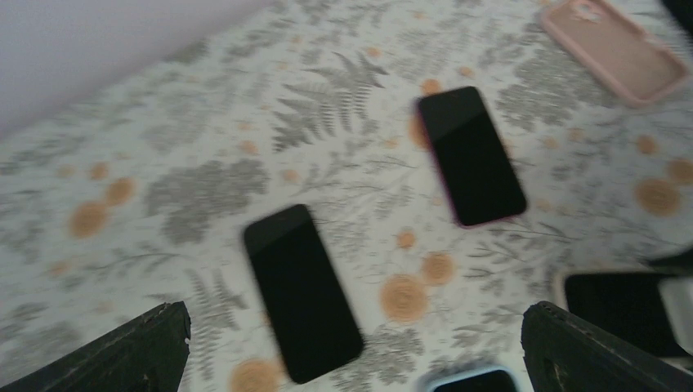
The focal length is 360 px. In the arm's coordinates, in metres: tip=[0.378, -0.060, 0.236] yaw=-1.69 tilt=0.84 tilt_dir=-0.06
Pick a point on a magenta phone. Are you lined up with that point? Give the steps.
Magenta phone: at (480, 179)
Going straight down, the gripper lands at: (372, 337)
Offset right in the image ~ 0.108 m
Offset up in the image ~ 0.140 m
Image right, in the arm's axes = (cos(yaw), sin(yaw)) = (cos(-1.69), sin(-1.69)) = (-0.119, -0.993)
Image up, in the arm's axes = (-sin(yaw), cos(yaw)) = (0.993, -0.119)
Move = offset right * image right + offset up * image up = 0.108 * (-0.119, -0.993) + 0.140 * (0.993, -0.119) = (0.126, -0.124) m
New position = tip + move = (0.378, -0.060) + (0.126, -0.124) = (0.504, -0.184) m
Distance to move = sqrt(0.126**2 + (-0.124)**2) = 0.177 m
Lined up (within 0.02 m)? 0.177 >= 0.02, so no
